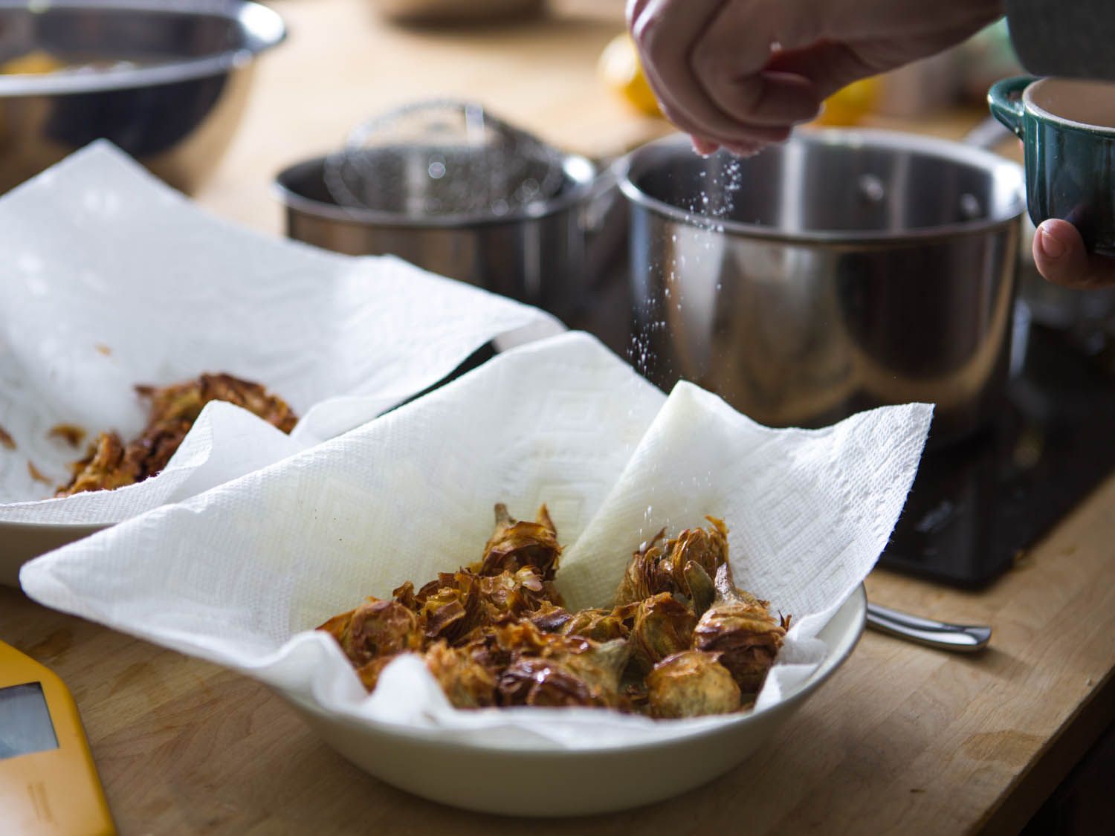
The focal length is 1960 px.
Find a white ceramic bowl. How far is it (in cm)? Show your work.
Position in the image: (563, 765)
Opposite edges: (345, 756), (849, 653)
Size in pixels = √((849 − 345)² + (756 − 653)²) = 514 px
Real size ≈ 16.6 cm
Depth = focal length × real size / size in pixels = 1960 × 16.6 / 514 = 63.3 cm
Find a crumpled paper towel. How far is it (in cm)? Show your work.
Position in the image: (441, 521)
Opposite edges: (33, 594), (916, 461)
Size in pixels = √((916 − 33)² + (594 − 461)²) = 893 px
Real size ≈ 33.2 cm
Depth = focal length × real size / size in pixels = 1960 × 33.2 / 893 = 72.9 cm
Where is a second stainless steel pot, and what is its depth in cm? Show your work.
Position in the image: (829, 274)
Opposite edges: (631, 258), (1012, 287)
Size in pixels = √((1012 − 631)² + (287 − 258)²) = 382 px
Real size ≈ 16.9 cm
Depth = focal length × real size / size in pixels = 1960 × 16.9 / 382 = 86.7 cm
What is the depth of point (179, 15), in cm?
127.5
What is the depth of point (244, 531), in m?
0.697
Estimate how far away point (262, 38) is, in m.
1.188
